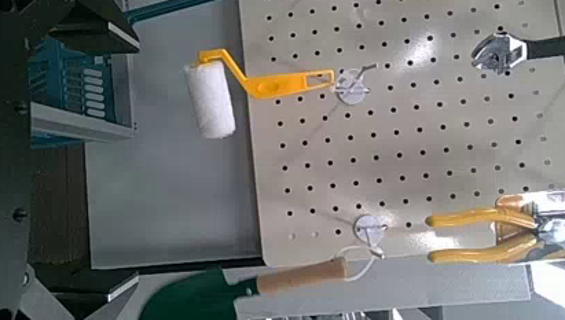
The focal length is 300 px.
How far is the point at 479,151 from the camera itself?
1.188 feet

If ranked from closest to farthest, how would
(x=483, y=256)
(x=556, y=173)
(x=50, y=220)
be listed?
(x=483, y=256) < (x=556, y=173) < (x=50, y=220)

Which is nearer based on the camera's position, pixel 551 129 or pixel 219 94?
pixel 219 94

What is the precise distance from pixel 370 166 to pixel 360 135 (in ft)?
0.137

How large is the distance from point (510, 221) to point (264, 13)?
1.213ft

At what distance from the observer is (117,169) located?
432 millimetres

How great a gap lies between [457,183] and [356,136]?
13.5 cm

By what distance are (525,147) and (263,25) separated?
36.5 centimetres

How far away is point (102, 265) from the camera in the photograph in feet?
1.391

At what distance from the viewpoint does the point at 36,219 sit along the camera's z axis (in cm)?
36.8

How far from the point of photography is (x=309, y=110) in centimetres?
38.3

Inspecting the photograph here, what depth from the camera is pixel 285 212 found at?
1.235 feet

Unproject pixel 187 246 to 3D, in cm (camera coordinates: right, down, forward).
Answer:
(-13.2, 12.1, 41.4)

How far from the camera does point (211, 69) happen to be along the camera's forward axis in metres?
0.301

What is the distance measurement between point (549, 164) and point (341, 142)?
0.251 metres

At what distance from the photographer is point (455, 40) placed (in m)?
0.374

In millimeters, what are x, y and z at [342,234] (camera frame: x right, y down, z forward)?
(75, 93, 368)

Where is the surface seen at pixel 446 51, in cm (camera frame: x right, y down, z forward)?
(20.7, -13.8, 37.4)

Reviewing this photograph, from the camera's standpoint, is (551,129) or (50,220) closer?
(551,129)

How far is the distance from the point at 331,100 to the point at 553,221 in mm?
255

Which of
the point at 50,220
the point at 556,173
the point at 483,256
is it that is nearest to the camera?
the point at 483,256

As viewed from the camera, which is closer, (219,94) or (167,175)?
(219,94)

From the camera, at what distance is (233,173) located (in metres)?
0.415
